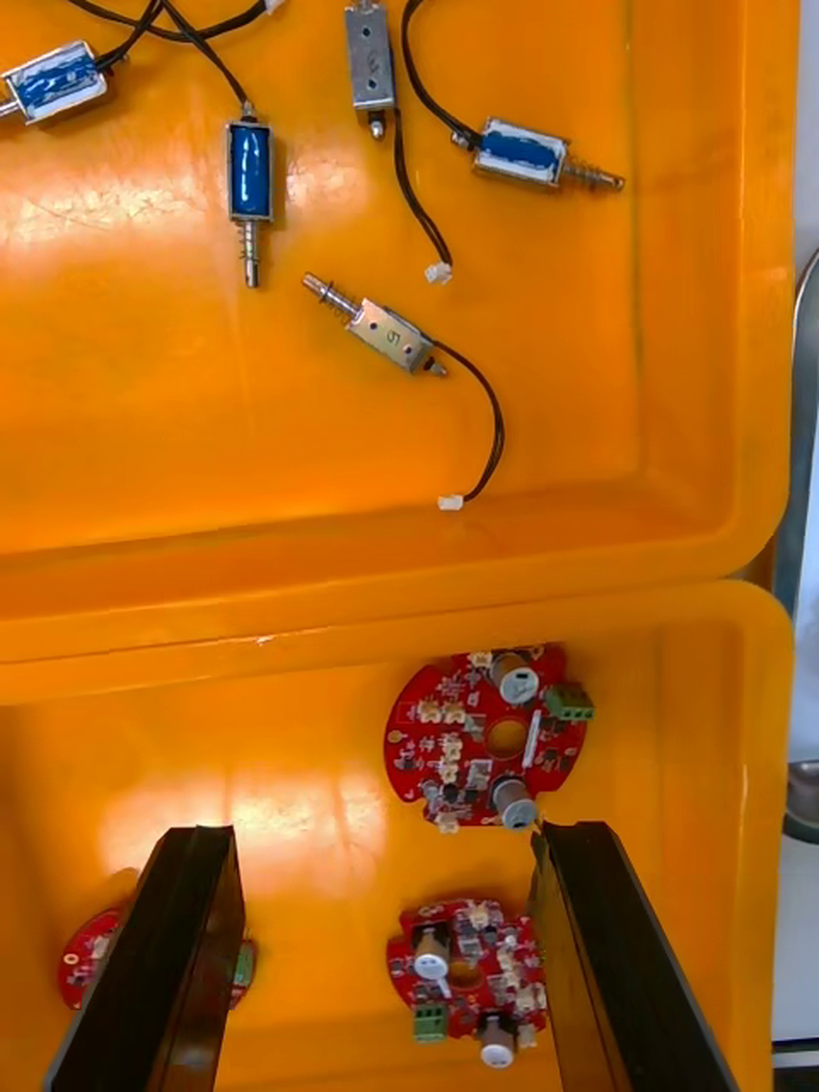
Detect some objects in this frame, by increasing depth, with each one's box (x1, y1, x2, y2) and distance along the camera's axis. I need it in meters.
- small metal solenoid: [345, 0, 398, 140], 0.215 m
- small metal solenoid: [0, 41, 107, 125], 0.216 m
- small metal solenoid: [227, 106, 275, 288], 0.222 m
- small metal solenoid: [452, 118, 624, 191], 0.223 m
- small metal solenoid: [302, 273, 447, 377], 0.242 m
- orange plastic bin: [0, 0, 797, 662], 0.265 m
- red circuit board: [384, 645, 585, 833], 0.284 m
- orange plastic bin: [0, 582, 792, 1092], 0.298 m
- red circuit board: [58, 906, 258, 1010], 0.313 m
- red circuit board: [386, 899, 546, 1039], 0.322 m

